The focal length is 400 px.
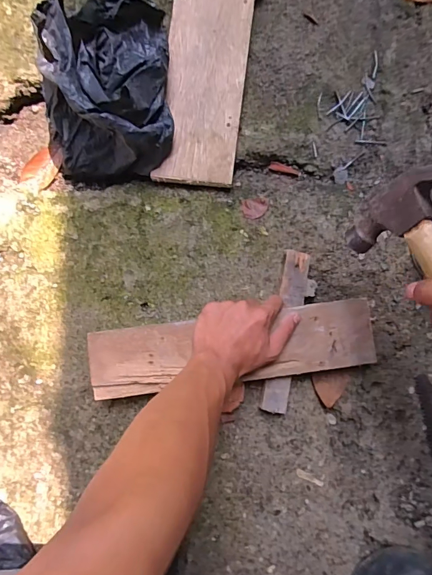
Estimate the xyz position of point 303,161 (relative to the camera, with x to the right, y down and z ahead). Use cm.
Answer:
(12.1, -17.5, 56.8)

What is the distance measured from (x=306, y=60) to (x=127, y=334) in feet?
1.483

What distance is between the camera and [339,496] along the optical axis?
516mm

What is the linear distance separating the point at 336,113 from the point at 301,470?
48.6 centimetres

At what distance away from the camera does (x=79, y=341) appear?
53.2cm

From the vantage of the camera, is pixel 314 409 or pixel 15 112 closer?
pixel 314 409

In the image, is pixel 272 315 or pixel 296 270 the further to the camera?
pixel 296 270

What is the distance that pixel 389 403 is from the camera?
52.8 cm

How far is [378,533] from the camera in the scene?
19.96 inches

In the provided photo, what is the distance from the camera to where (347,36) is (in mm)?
578

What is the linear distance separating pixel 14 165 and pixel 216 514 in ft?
1.889

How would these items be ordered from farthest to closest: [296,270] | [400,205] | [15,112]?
[15,112] → [296,270] → [400,205]

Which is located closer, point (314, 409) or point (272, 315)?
point (272, 315)

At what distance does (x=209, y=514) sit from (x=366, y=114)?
0.580 m

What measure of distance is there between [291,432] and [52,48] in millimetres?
567

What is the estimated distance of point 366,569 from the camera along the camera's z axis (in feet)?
1.602

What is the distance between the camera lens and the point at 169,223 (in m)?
0.550

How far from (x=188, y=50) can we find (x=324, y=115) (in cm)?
20.7

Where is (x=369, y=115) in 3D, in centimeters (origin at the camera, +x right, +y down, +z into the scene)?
(21.0, -23.6, 56.8)

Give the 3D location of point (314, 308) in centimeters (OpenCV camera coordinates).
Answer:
(12.3, 2.6, 50.6)

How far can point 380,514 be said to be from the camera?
51.1 centimetres

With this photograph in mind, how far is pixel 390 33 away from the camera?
57.6 cm

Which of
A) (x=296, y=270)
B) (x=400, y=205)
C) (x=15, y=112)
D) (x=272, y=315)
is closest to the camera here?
(x=400, y=205)
